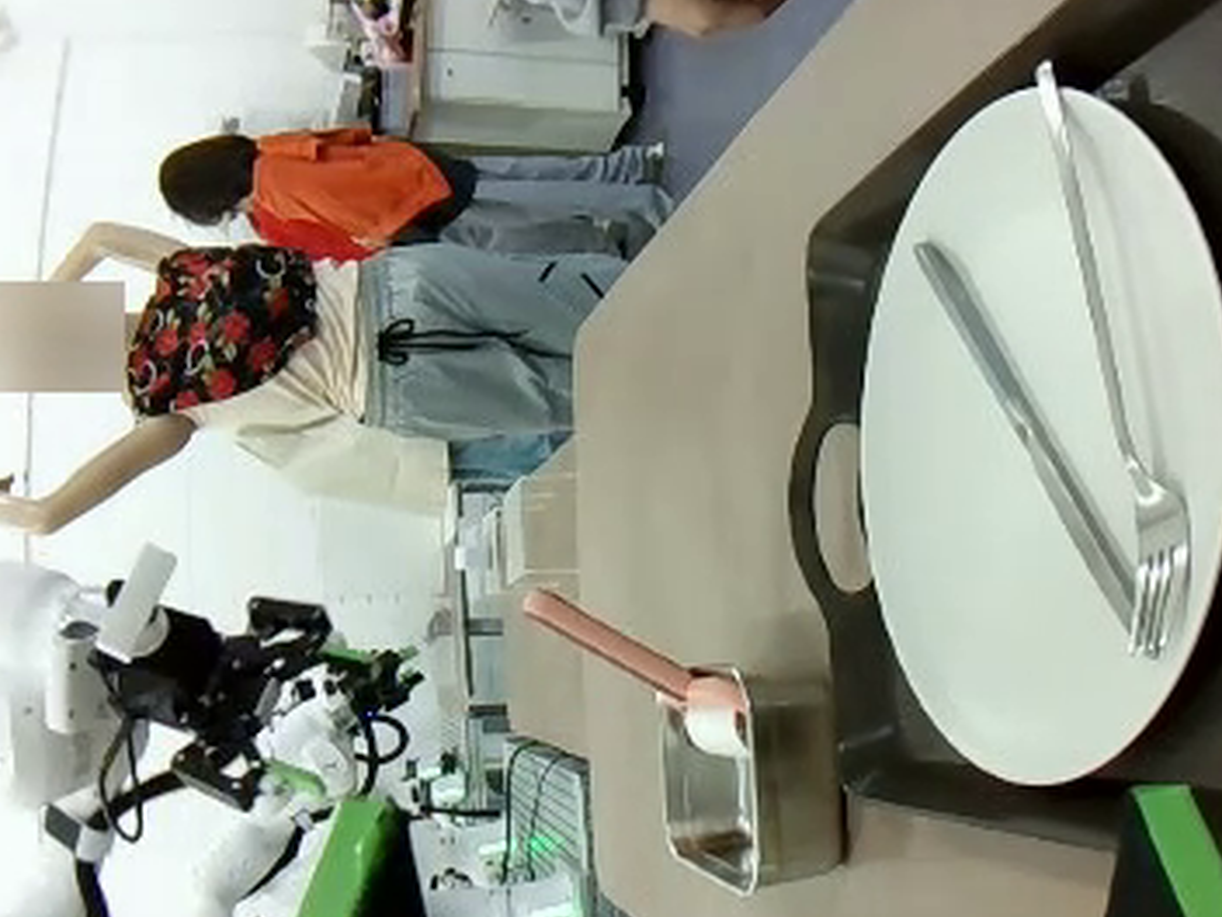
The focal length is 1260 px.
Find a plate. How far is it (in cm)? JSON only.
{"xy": [1008, 640], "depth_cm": 48.4}
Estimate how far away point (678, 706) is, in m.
0.794
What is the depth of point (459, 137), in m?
4.226
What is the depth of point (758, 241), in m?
0.799
